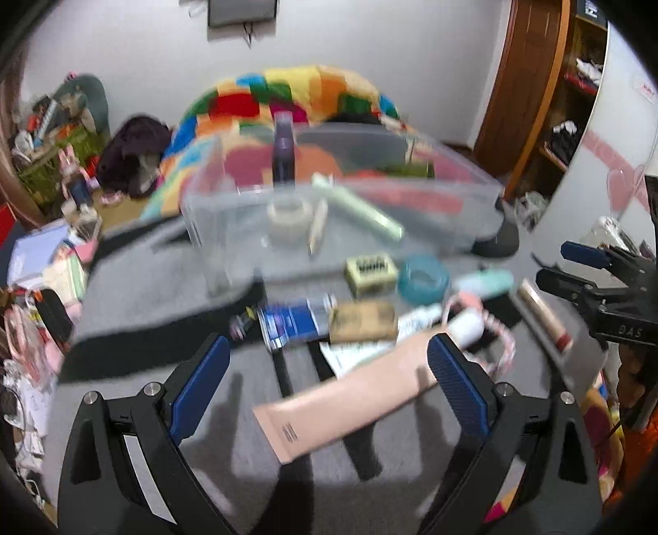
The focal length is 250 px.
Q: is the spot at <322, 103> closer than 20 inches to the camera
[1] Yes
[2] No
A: [2]
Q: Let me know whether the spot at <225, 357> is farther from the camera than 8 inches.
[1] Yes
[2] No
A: [2]
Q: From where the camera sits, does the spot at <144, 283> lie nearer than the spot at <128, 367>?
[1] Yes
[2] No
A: [2]
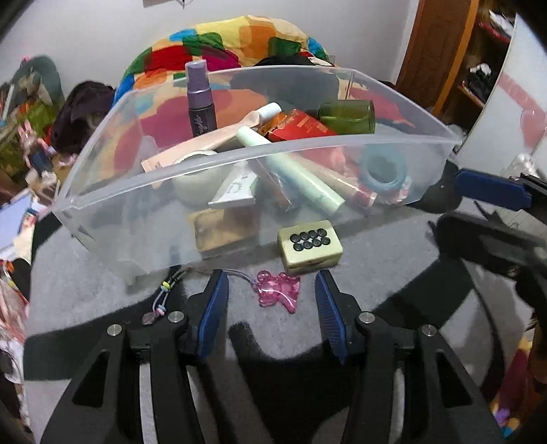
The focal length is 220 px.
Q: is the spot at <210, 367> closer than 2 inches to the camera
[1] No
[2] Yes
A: [1]
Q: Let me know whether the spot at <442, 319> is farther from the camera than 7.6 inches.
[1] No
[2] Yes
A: [1]
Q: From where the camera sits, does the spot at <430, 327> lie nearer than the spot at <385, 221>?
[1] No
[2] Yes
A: [2]
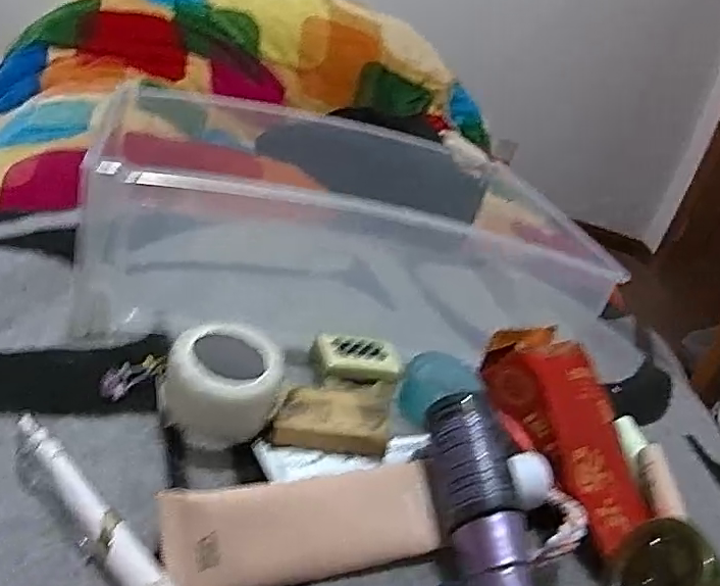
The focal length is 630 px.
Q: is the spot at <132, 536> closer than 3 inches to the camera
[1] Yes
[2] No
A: [2]
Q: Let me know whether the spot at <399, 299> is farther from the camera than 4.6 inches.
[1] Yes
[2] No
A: [1]
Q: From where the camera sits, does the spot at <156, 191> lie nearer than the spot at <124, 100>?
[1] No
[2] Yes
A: [2]
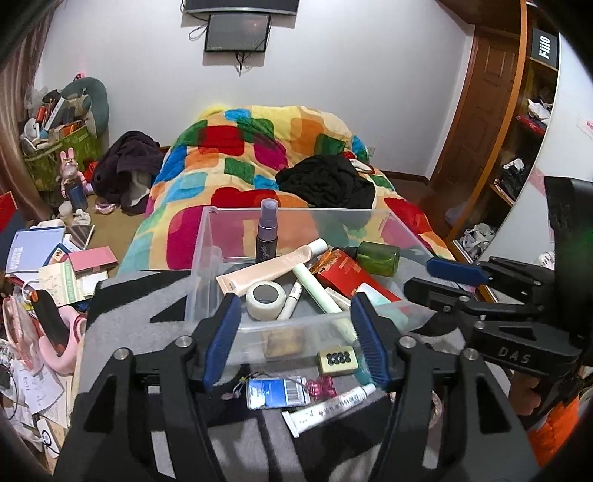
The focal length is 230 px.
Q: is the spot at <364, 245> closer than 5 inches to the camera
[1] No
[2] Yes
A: [1]
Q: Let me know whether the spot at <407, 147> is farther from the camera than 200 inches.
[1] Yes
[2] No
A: [2]
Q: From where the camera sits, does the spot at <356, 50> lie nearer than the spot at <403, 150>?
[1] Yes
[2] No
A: [1]
